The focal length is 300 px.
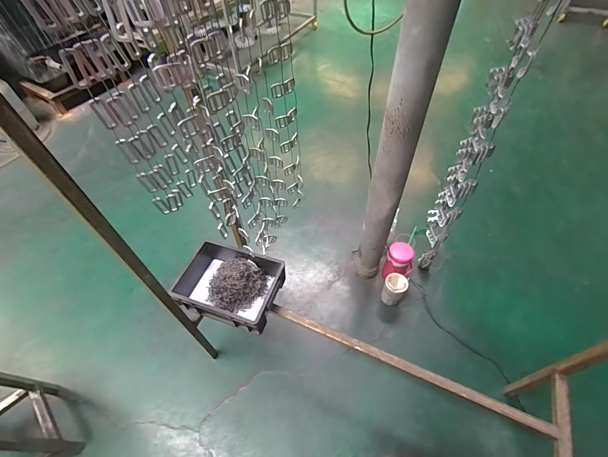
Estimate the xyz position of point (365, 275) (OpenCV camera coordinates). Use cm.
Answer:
(31.7, 24.2, 157.2)

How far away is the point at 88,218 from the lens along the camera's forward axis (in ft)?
2.007

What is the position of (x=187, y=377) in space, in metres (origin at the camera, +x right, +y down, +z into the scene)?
(-0.500, 0.640, 1.310)

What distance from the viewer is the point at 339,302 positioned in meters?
1.534

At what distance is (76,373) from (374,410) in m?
1.296

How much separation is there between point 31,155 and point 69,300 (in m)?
1.379

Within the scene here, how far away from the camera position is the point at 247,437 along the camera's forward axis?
3.816 feet

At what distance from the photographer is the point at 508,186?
2.010 metres

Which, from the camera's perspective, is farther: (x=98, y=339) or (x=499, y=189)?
(x=499, y=189)

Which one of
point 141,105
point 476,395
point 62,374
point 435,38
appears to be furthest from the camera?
point 62,374

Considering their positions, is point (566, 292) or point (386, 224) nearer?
point (386, 224)

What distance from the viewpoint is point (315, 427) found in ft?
3.827

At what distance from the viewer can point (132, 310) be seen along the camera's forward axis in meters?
1.466

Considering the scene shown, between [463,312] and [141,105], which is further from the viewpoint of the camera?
[463,312]

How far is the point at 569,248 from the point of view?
1568mm

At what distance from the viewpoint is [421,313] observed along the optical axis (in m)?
1.438

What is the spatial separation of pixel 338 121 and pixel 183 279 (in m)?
1.953

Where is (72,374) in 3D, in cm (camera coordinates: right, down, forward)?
(-102.9, 64.8, 135.1)

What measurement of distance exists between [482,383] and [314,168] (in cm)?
167.0

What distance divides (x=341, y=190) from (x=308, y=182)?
35.3cm

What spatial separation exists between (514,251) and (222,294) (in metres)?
1.544

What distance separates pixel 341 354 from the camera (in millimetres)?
1280

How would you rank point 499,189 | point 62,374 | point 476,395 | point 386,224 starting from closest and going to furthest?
point 476,395 → point 386,224 → point 62,374 → point 499,189
